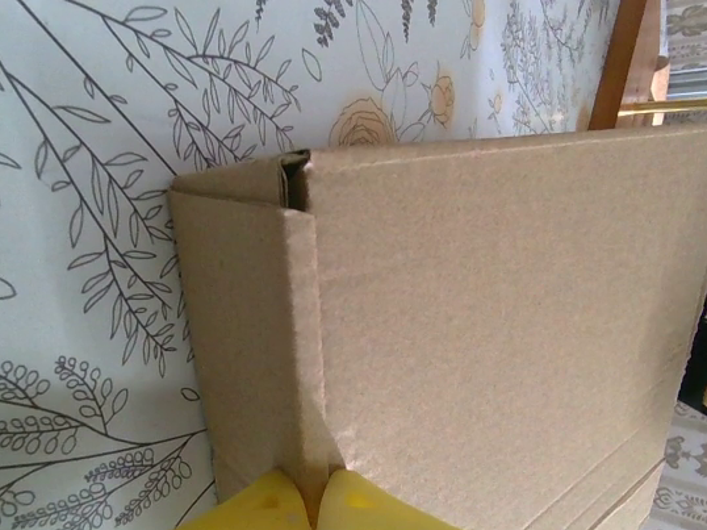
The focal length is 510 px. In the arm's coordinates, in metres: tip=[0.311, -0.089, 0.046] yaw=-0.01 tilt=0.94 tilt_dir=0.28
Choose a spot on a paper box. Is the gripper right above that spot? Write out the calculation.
Paper box: pixel (500, 329)
Spot straight below the gripper: (230, 467)
Gap right in the image ≈ 0.048 m
Gap up in the image ≈ 0.025 m
Image right, in the arm's axes = (cos(yaw), sin(yaw)) = (cos(-0.01), sin(-0.01)) = (1.000, -0.010)
Image up, in the arm's axes = (-sin(yaw), cos(yaw)) = (0.010, 1.000)
Move = gap right · image right + gap up · image up = 0.048 · (1.000, -0.010) + 0.025 · (0.010, 1.000) = (0.048, 0.025) m
Goal = tip + move = (0.311, -0.089) + (0.048, 0.025) = (0.359, -0.064) m
Distance to move = √(0.048² + 0.025²) = 0.054 m
Lined up (within 0.02 m)? 0.054 ≥ 0.02, so no
